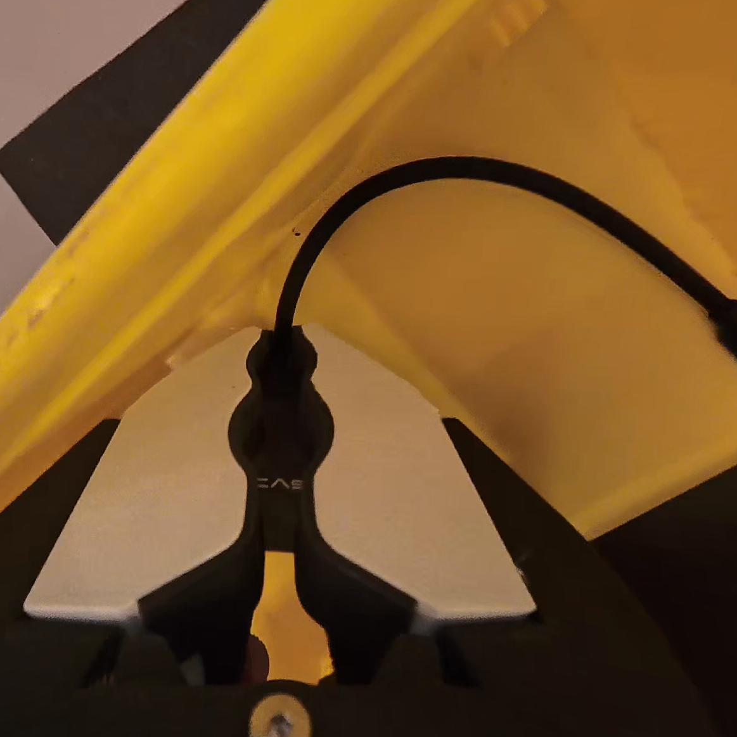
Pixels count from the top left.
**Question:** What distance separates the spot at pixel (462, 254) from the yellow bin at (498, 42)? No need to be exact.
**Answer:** around 5 cm

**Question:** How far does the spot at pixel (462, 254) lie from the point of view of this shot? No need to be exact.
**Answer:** around 14 cm

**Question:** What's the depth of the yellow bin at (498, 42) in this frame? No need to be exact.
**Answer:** around 13 cm

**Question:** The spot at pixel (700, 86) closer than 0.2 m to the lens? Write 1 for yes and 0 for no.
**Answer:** 1

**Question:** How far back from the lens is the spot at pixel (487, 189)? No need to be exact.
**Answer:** around 14 cm

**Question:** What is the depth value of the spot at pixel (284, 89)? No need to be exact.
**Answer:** around 5 cm

